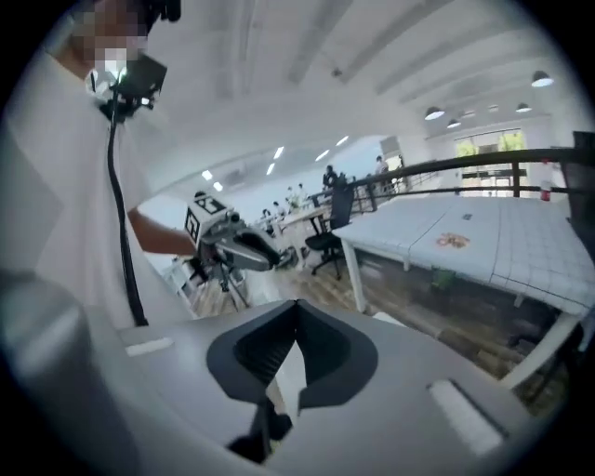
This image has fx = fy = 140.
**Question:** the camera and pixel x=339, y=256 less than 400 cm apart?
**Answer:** yes

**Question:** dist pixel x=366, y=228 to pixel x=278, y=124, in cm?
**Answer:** approximately 298.7 cm

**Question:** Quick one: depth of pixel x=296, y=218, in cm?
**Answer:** approximately 248.0 cm

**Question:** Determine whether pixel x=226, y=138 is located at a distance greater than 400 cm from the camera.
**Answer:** no

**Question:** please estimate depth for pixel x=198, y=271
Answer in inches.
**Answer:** approximately 121.6 in

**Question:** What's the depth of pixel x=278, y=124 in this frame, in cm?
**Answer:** approximately 252.5 cm

